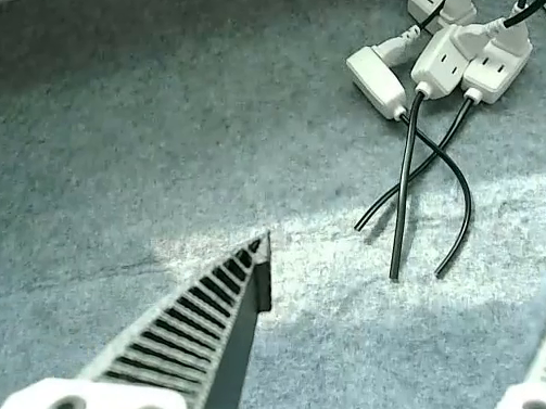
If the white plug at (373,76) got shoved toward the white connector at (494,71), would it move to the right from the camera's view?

Yes

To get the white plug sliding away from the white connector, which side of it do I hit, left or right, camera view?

Right

